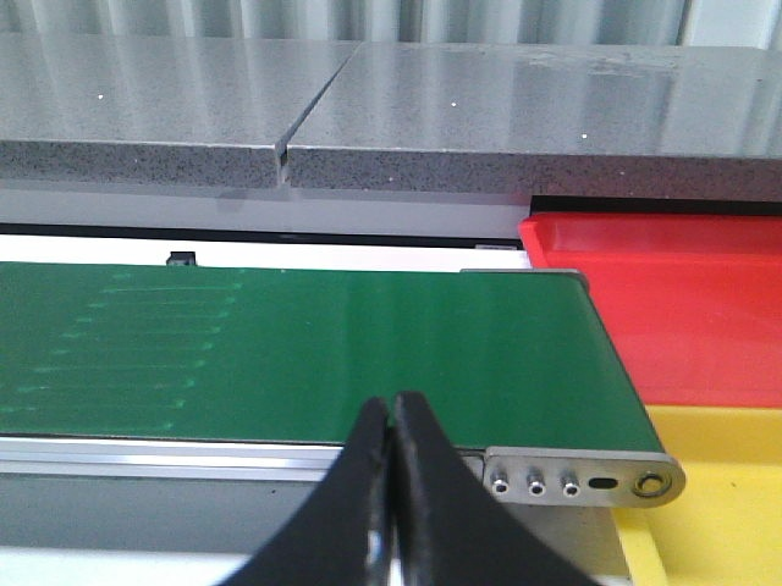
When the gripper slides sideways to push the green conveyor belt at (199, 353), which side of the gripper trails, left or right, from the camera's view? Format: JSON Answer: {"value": "right"}
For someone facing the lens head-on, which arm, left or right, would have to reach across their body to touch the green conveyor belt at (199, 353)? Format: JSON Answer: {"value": "left"}
